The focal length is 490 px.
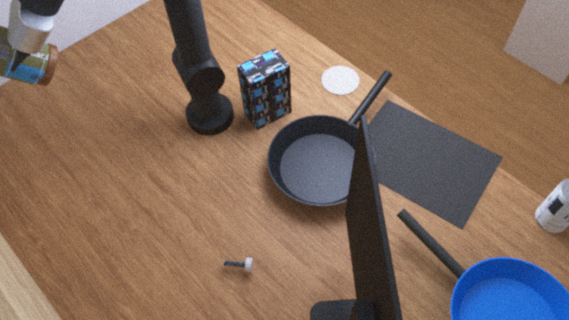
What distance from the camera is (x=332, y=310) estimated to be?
942mm

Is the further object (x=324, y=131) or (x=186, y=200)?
(x=324, y=131)

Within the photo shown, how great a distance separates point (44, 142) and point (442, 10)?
7.455 feet

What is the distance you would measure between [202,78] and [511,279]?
2.455 ft

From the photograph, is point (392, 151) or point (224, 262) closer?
point (224, 262)

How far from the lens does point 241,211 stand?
107.4 centimetres

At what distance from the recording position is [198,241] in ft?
3.411

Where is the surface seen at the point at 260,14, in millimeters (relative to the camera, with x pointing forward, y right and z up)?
(1411, -68, 417)

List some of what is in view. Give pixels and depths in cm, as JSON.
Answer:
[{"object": "box", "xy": [265, 88], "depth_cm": 108.7}, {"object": "jar", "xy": [2, 57], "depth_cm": 80.7}, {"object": "bolt", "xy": [241, 264], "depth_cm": 99.0}, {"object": "can", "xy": [564, 205], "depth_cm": 93.5}]

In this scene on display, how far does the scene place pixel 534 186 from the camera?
2118 mm

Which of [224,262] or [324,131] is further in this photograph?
[324,131]

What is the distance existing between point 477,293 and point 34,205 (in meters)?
0.956

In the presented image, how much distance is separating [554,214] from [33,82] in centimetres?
101.1

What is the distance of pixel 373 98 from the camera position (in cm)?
115.8

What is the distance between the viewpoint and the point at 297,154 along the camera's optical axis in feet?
3.748

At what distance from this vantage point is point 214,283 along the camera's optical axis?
3.246 feet

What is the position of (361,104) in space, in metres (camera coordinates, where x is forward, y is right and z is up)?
(1.153, 0.181, 0.130)

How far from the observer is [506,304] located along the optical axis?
0.942 metres
